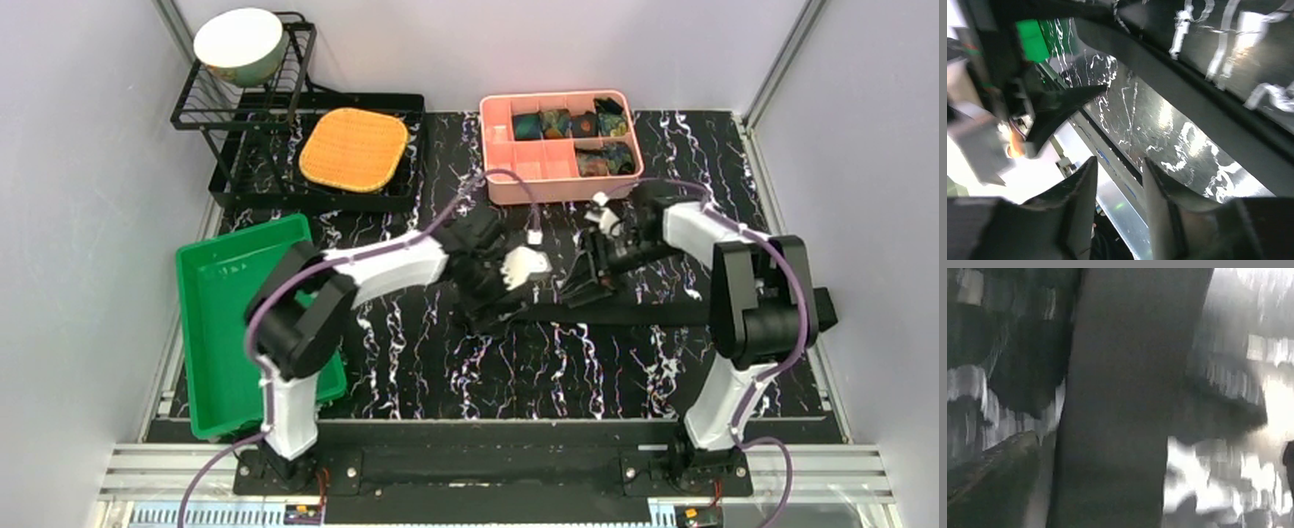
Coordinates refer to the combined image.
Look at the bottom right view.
The z-distance from the camera to the spot at x=1055, y=474 is 0.16m.
The spot at x=1148, y=426 has a depth from the camera of 0.16m.
The distance from the camera to the spot at x=1057, y=507 is 0.16m.
The Euclidean distance from the spot at x=1056, y=354 to the spot at x=1057, y=507 measures 0.05m.
Straight-line distance, the spot at x=1038, y=306 to the spot at x=1135, y=468: 0.06m.
